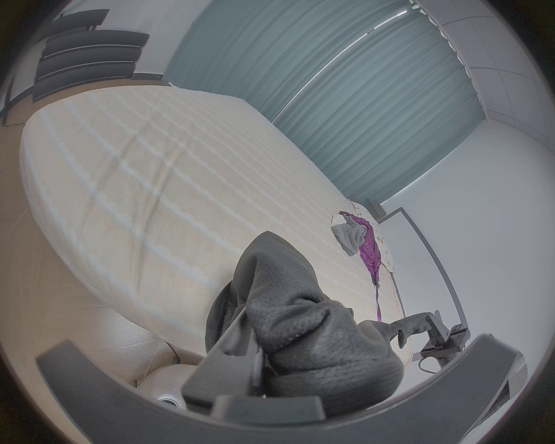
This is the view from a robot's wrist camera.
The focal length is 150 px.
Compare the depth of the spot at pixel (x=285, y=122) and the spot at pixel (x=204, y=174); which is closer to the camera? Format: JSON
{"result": "spot at pixel (x=204, y=174)"}
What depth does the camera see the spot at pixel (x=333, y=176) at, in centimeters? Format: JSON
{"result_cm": 172.5}
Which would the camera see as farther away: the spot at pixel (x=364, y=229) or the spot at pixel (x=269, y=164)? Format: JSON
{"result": "spot at pixel (x=364, y=229)"}
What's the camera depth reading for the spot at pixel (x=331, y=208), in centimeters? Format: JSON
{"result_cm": 85.0}
